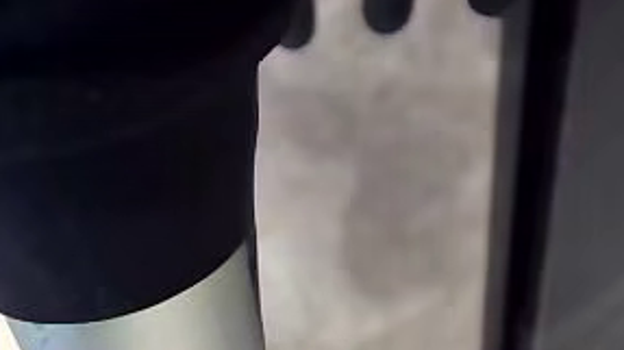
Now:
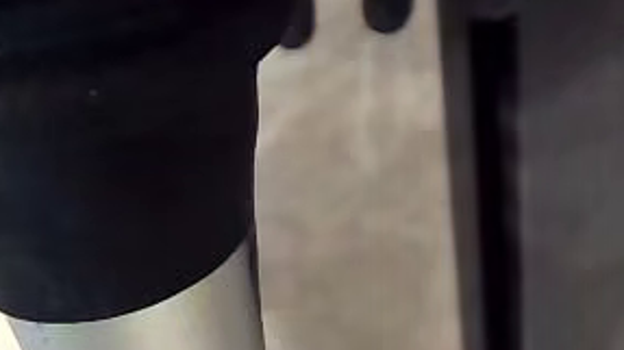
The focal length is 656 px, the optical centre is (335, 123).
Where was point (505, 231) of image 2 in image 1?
[543, 141]
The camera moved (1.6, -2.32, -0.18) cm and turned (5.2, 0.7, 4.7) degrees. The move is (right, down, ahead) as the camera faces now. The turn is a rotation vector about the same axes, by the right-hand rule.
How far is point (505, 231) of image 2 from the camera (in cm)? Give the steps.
Match in image 1: (543, 141)
Lens distortion: small
With the camera's turn undone = (543, 141) rotated by (-5.2, -0.7, -4.7) degrees = (539, 184)
Shift in y = 184 − 231 = -47 px
Pixels from centre = 184 − 123 = 61 px
Depth = (focal length × move down − pixels from centre × move ahead) ÷ shift = (656 × (-2.32) − 61 × (-0.18)) ÷ (-47) = (-1521.92 − (-10.98)) ÷ (-47) = -1510.94 ÷ (-47) = 32.1 cm
